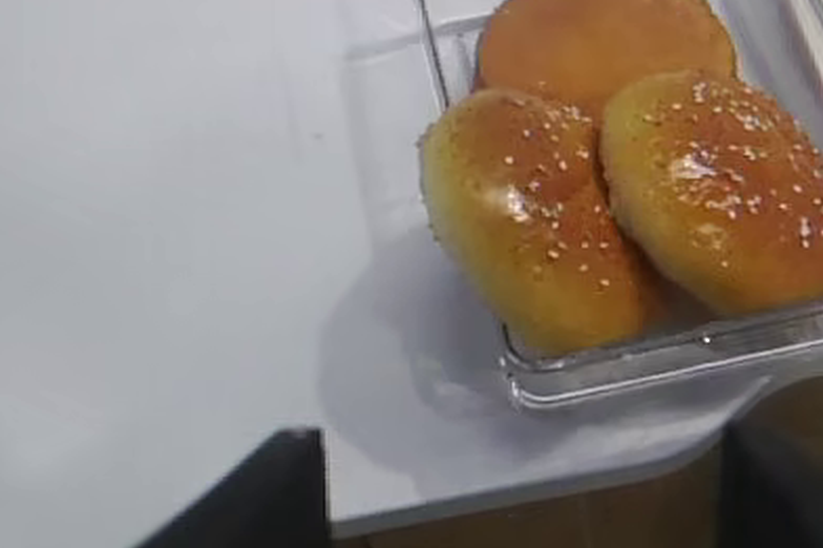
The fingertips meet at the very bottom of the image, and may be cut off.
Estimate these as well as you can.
Operator: In the image from the wrist camera, what shift lines the gripper up on the smooth bun at (x=603, y=32)?
A: right: 3 cm, then up: 2 cm
B: left: 3 cm, then up: 2 cm
C: left: 3 cm, then down: 2 cm
D: right: 3 cm, then down: 2 cm
Robot: A
Operator: With 10 cm more along my pointing direction, would I still be short of the smooth bun at (x=603, y=32)?
A: Yes
B: No
Robot: A
